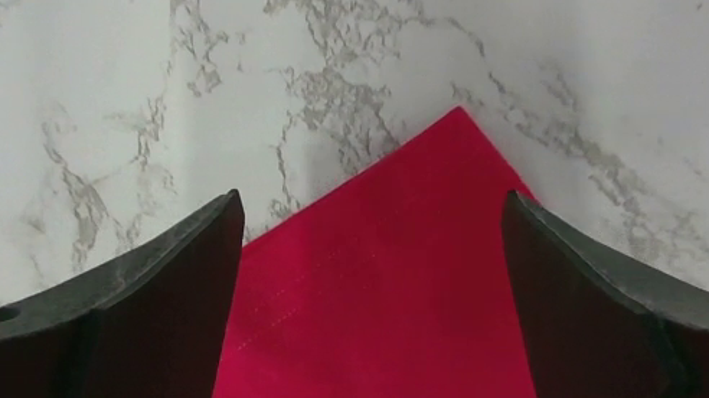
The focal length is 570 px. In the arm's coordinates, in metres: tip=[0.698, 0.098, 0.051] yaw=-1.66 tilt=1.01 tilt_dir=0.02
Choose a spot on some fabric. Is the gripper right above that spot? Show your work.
Fabric: pixel (372, 359)
Where the gripper would land: (385, 209)
Error right in the picture ≈ -0.005 m
Error up in the picture ≈ -0.046 m
Picture right, in the arm's axes = (cos(yaw), sin(yaw)) = (cos(-1.66), sin(-1.66)) = (-0.089, -0.996)
Picture up, in the arm's axes = (-sin(yaw), cos(yaw)) = (0.996, -0.089)
Move = error right × picture right + error up × picture up = -0.005 × (-0.089, -0.996) + (-0.046) × (0.996, -0.089) = (-0.045, 0.009) m
Goal = tip + move = (0.698, 0.098) + (-0.045, 0.009) = (0.653, 0.107) m
Length of the move = √((-0.045)² + 0.009²) = 0.046 m
Lined up (within 0.02 m)? 0.046 ≥ 0.02, so no
